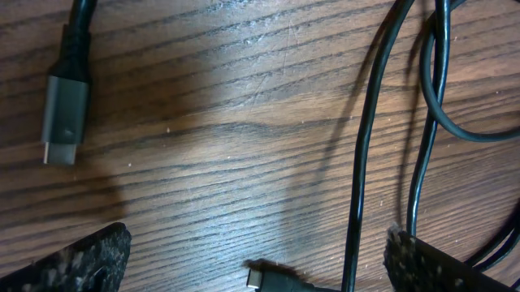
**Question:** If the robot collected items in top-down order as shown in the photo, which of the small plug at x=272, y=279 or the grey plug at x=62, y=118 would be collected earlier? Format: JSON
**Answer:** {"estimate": "the grey plug"}

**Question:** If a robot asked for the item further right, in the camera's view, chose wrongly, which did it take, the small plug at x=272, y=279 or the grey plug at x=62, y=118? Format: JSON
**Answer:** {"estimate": "the grey plug"}

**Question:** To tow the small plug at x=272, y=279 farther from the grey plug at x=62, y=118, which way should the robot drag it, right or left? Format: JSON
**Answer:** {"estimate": "right"}

